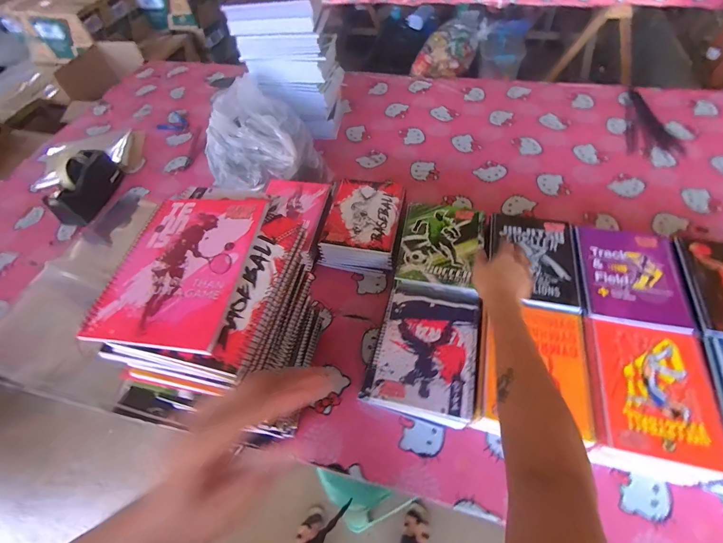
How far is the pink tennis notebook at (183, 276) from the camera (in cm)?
38.2
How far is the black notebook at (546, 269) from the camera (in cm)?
63.1
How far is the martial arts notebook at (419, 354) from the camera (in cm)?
55.5
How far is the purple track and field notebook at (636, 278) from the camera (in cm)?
59.0
